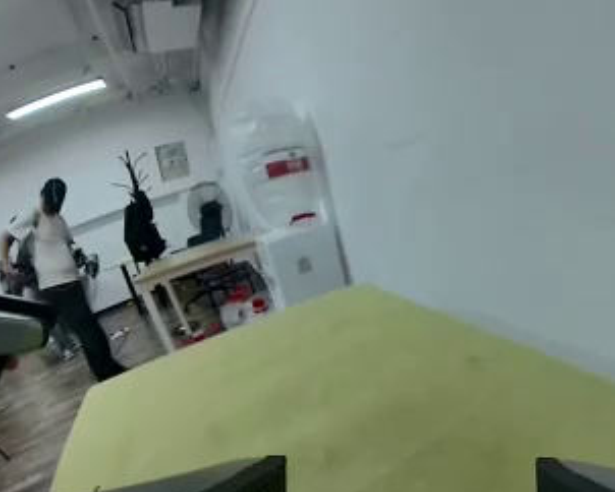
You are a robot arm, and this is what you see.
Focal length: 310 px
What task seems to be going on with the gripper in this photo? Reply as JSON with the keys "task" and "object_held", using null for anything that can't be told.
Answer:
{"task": null, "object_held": null}
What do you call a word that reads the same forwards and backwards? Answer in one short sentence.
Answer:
A word that reads the same both ways is called a palindrome.
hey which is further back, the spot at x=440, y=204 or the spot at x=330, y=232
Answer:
The spot at x=330, y=232
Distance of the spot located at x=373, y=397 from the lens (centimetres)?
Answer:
29.1 cm
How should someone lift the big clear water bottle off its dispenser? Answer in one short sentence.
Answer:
Grip it firmly with both hands and keep it steady, since any water left inside could spill.
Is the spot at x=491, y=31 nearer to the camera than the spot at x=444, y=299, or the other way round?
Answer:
The spot at x=491, y=31
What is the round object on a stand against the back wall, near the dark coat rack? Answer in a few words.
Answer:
An electric fan
